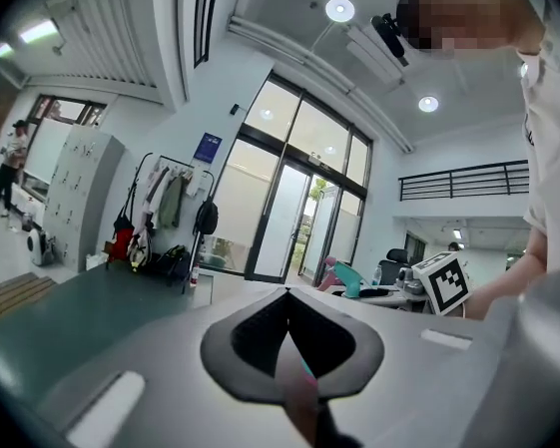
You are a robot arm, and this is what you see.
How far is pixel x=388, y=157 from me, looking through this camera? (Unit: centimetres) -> 360.1 cm
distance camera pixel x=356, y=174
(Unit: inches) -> 140.4 in
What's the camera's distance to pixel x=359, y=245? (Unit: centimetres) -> 349.4 cm
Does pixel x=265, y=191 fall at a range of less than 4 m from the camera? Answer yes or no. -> yes
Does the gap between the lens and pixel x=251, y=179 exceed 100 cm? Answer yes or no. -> yes
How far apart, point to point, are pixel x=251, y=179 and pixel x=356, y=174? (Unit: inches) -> 109.5 in
